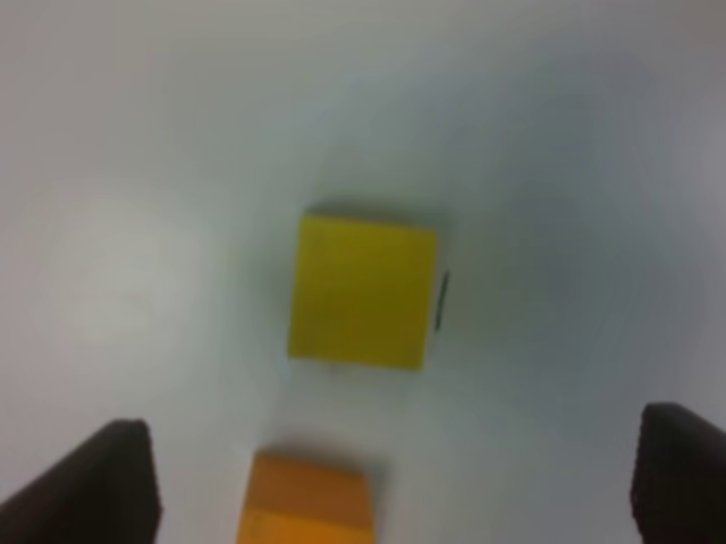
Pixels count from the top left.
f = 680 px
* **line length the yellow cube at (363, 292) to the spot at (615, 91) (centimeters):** 11
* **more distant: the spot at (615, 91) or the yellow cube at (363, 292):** spot at (615, 91)
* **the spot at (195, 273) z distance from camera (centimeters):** 23
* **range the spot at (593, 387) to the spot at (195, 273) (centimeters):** 14
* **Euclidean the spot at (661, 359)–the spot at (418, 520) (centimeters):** 10
